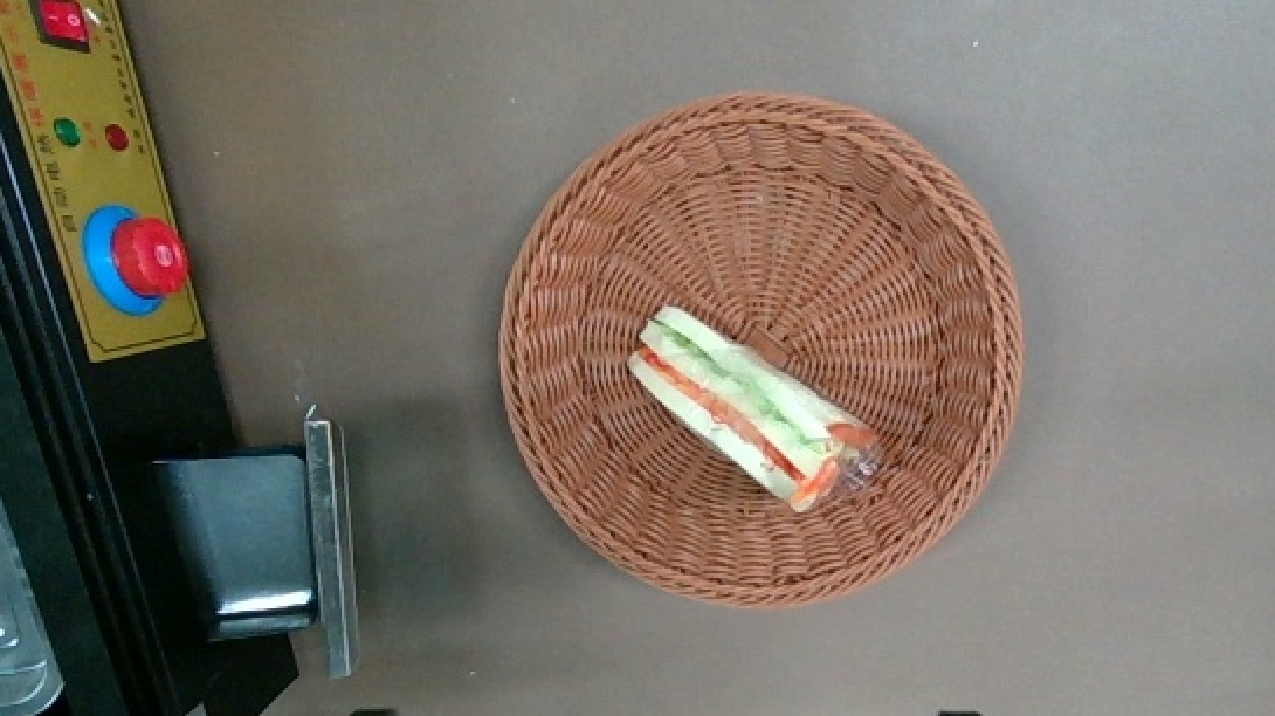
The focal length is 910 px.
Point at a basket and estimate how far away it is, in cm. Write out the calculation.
Pixel: (759, 164)
Edges: (499, 350), (1023, 350)
Size in the image = 1023 - 499 = 524 px
True size ≈ 29.3 cm
Distance = focal length * true size / size in the image = 910 * 29.3 / 524 = 50.9 cm
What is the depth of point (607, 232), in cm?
52.6
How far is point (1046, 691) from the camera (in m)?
0.623
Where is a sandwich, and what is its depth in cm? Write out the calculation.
Pixel: (754, 405)
Edges: (722, 453), (780, 371)
Size in the image = sqrt((780 - 722)^2 + (453 - 371)^2) = 100 px
True size ≈ 5.3 cm
Distance = focal length * true size / size in the image = 910 * 5.3 / 100 = 48.2 cm
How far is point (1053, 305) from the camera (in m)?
0.549
